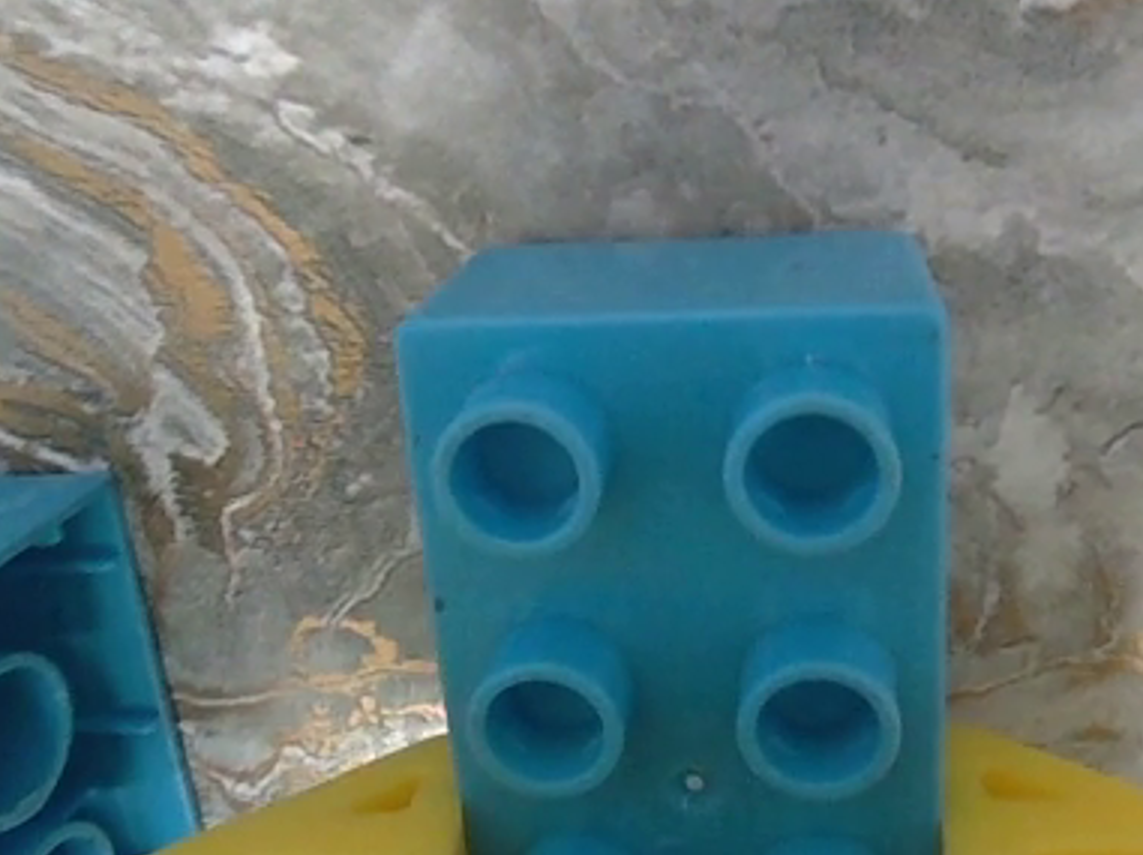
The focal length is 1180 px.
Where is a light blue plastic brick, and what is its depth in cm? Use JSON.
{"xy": [676, 442], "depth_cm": 6.9}
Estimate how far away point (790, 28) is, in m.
0.08
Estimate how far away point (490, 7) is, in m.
0.08
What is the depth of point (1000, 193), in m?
0.08
